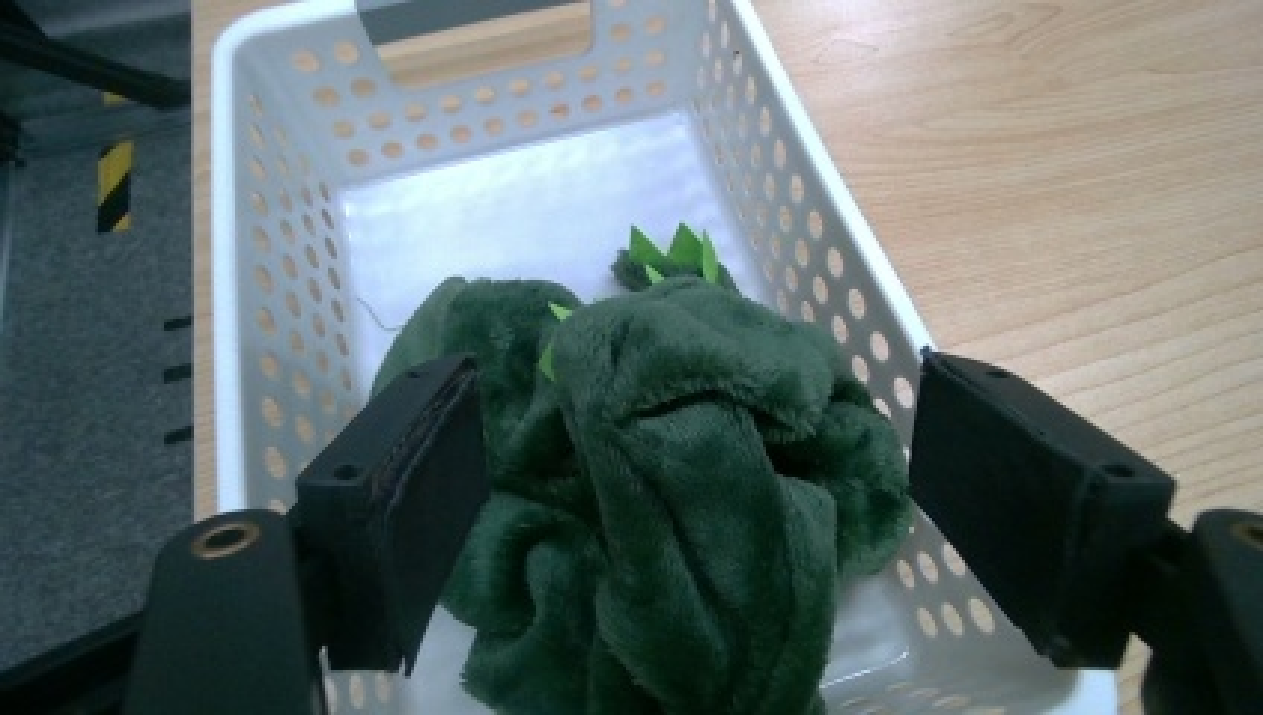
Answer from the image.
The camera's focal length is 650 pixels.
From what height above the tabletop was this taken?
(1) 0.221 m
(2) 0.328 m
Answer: (1) 0.221 m
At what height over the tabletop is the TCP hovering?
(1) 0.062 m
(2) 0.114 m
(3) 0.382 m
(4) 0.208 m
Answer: (2) 0.114 m
